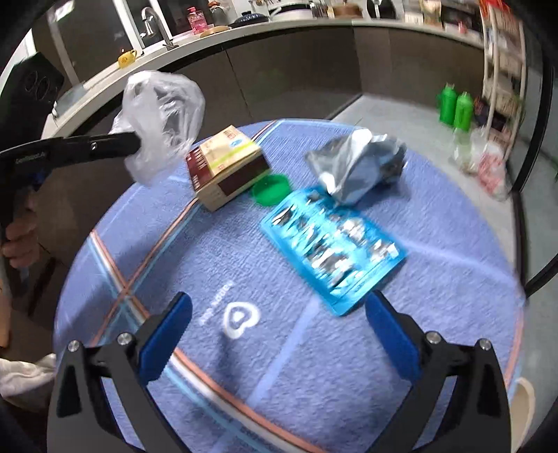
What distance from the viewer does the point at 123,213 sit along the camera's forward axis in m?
0.261

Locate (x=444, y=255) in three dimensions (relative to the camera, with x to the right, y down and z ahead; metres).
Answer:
(0.115, 0.017, 0.119)

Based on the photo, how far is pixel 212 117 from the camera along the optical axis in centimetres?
75.9

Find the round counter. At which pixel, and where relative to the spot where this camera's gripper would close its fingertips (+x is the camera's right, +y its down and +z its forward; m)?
(314, 365), offset (0.018, 0.040, -0.024)

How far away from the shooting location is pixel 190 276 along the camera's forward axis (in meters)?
0.165

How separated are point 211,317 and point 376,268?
0.115 m

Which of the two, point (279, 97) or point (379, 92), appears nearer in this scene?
point (279, 97)

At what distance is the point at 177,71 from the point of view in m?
0.545

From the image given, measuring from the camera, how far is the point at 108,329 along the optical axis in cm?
14.6

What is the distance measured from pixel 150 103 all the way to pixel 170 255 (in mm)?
138

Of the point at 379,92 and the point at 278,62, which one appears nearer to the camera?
the point at 278,62

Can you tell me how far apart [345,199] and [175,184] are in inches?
9.00

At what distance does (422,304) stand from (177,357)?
170 millimetres

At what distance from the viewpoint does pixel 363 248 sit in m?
0.128

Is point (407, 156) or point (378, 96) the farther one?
point (378, 96)

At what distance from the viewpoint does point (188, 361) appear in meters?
0.120

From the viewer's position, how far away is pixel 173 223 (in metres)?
0.214

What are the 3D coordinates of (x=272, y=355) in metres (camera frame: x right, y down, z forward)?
(-0.005, 0.074, 0.114)
